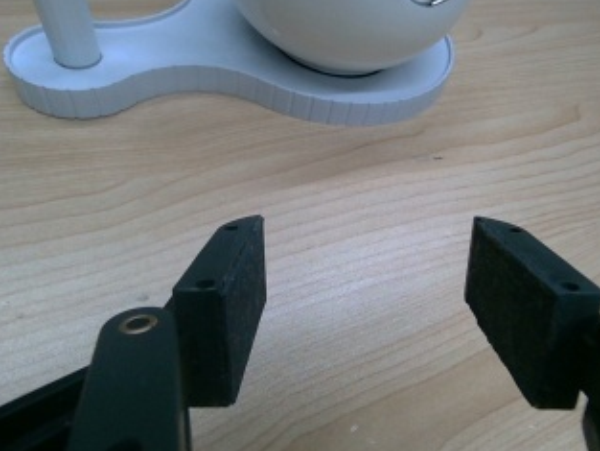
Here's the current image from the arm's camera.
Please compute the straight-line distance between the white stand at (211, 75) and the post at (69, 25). 6.3 cm.
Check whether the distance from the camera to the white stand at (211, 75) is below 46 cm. Yes.
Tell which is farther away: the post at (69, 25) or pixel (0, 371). The post at (69, 25).
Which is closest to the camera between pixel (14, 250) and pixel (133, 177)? Pixel (14, 250).
